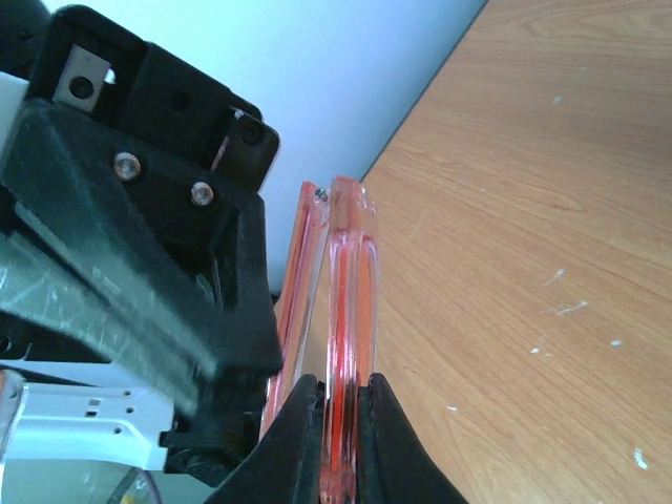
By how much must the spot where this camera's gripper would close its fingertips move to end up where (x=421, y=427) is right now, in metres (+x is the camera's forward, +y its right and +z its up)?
(0.256, 0.073, -0.120)

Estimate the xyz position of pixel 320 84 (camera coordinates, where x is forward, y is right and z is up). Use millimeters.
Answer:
(599, -22, 242)

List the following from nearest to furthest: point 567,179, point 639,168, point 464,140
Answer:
point 639,168 → point 567,179 → point 464,140

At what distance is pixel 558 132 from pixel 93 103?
38.5cm

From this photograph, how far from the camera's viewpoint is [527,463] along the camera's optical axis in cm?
27.7

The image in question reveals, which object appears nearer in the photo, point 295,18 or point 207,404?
point 207,404

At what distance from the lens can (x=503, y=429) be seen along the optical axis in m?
0.299

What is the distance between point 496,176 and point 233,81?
1.215ft

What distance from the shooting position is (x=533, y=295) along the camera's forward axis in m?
0.326

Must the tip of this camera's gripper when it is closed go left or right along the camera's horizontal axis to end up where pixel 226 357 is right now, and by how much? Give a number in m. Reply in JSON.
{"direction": "left", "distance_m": 0.019}

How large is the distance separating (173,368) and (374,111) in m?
0.627

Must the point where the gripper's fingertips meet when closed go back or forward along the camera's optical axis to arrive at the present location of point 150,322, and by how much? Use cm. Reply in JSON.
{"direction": "back", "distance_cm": 2.6}

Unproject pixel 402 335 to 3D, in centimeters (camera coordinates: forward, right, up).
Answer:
(41.6, 6.8, -8.6)

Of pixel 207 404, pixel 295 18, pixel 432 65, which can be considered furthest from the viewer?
pixel 432 65

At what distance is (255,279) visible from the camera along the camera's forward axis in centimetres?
9.1

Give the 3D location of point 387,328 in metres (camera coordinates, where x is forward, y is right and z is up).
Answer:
(0.436, 0.056, -0.083)

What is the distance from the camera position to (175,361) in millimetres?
67

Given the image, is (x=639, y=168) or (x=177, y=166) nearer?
(x=177, y=166)

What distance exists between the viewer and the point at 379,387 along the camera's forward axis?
0.275ft

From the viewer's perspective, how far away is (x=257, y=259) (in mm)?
100

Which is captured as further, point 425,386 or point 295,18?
point 295,18

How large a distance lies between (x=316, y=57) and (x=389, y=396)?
58.7 cm

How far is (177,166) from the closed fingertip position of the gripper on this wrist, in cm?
7.4

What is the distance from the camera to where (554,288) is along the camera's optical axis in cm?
31.6

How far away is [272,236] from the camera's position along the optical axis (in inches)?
26.50

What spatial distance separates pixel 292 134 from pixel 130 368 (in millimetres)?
580

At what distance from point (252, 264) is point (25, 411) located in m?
0.353
